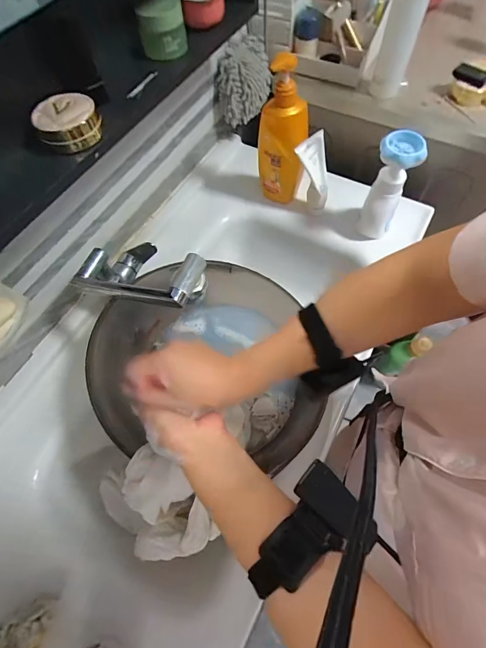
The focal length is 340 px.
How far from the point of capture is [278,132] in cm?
58.6

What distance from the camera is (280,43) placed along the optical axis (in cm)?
68.3

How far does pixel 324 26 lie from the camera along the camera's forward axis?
653 mm

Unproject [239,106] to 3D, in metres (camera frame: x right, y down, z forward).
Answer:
(-0.006, -0.449, 0.691)

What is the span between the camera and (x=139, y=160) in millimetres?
592

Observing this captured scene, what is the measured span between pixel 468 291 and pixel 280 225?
0.489 meters

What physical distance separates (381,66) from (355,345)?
66.4 centimetres

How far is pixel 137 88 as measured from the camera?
0.442 m

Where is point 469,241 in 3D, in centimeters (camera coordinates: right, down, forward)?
(18.0, -6.6, 26.6)

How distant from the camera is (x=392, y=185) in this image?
58.0cm

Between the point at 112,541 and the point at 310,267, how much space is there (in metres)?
0.599

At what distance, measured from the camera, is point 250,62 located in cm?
64.9

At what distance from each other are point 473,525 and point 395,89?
0.803 m

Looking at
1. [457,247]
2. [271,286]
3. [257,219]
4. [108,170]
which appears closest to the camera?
[457,247]

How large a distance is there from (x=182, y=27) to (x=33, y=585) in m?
0.811

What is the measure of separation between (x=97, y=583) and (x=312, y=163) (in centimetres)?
75.2

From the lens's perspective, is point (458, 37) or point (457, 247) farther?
point (458, 37)

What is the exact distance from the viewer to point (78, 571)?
0.466 m

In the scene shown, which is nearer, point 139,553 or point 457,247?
point 457,247

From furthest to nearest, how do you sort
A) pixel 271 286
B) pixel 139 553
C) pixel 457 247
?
pixel 271 286 > pixel 139 553 > pixel 457 247

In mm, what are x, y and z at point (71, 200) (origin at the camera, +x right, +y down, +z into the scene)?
(-263, -189, 514)

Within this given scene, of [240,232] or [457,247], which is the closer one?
[457,247]

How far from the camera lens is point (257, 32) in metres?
0.658
